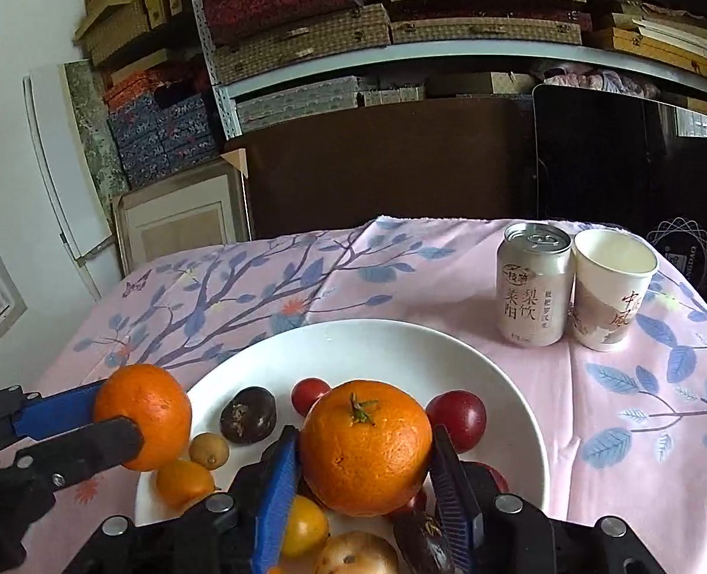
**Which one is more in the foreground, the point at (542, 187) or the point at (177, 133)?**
The point at (542, 187)

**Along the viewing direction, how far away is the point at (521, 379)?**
25 cm

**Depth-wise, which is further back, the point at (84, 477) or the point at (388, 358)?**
The point at (388, 358)

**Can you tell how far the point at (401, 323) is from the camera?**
28 cm

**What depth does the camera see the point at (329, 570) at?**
13 cm

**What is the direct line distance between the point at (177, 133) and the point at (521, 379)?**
139 cm

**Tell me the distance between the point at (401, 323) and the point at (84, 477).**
23 cm

